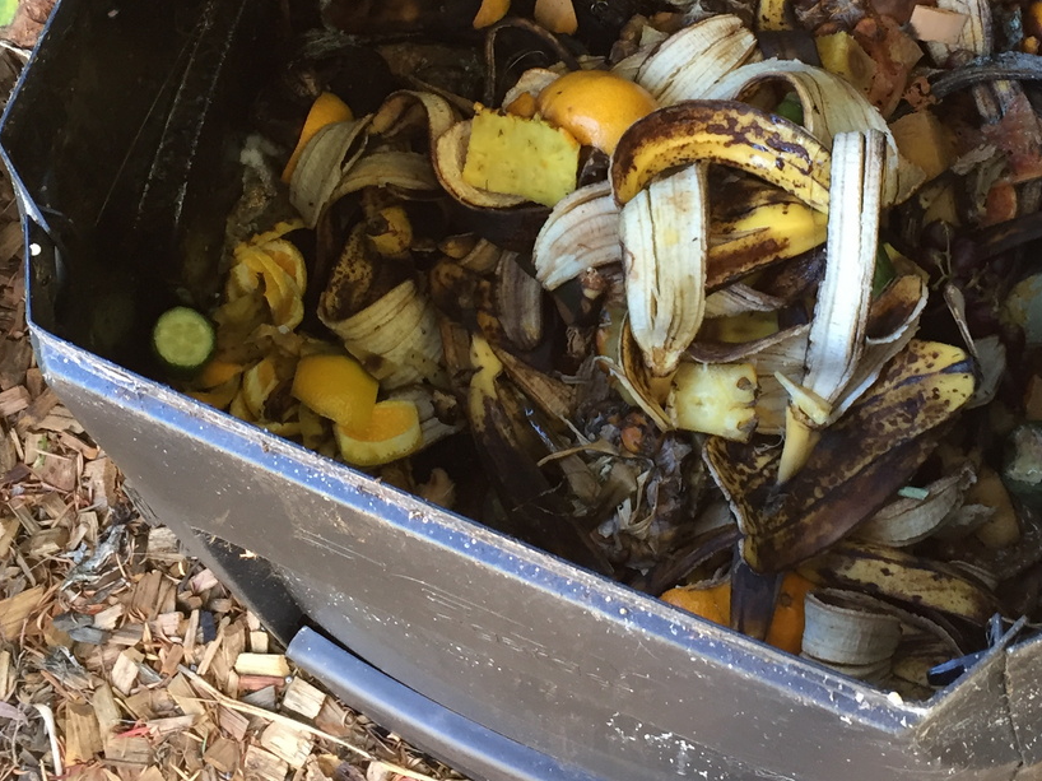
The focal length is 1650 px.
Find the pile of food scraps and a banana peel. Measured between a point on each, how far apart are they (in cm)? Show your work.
Pile of food scraps: pixel (744, 190), depth ≈ 80.6 cm
Banana peel: pixel (842, 460), depth ≈ 78.5 cm
Gap in the image plane ≈ 13.6 cm
Depth gap = 80.6 - 78.5 = 2.1 cm
Distance = √(gap in the image plane² + depth gap²) = √(13.6² + 2.1²) = 13.8 cm
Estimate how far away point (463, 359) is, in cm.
87.1
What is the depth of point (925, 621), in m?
0.79
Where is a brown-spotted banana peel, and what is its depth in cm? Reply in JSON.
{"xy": [840, 289], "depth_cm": 76.3}
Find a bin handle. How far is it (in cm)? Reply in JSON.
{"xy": [562, 780], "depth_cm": 82.8}
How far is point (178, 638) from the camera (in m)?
0.97
